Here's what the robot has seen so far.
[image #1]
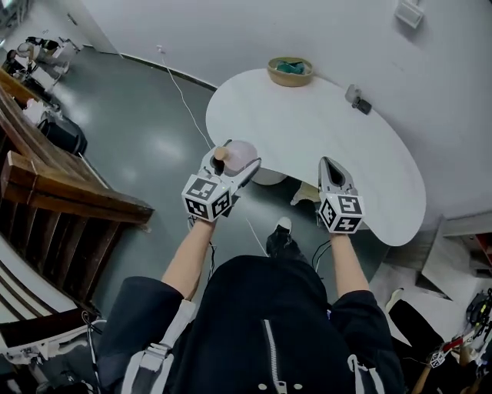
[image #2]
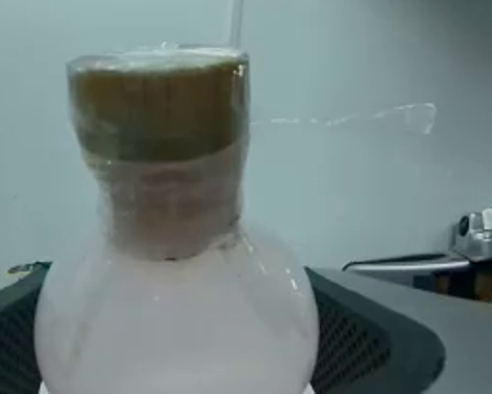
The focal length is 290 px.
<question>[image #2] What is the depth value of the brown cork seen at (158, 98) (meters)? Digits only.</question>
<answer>0.046</answer>
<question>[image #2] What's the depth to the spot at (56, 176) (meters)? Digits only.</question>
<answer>0.641</answer>
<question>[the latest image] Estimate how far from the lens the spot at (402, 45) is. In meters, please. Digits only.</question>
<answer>1.057</answer>
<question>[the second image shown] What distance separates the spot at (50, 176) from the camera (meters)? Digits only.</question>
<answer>0.635</answer>
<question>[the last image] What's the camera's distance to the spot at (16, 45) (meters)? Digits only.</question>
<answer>0.540</answer>
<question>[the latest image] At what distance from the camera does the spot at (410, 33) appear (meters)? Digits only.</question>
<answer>1.076</answer>
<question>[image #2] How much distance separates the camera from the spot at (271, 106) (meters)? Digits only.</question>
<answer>0.845</answer>
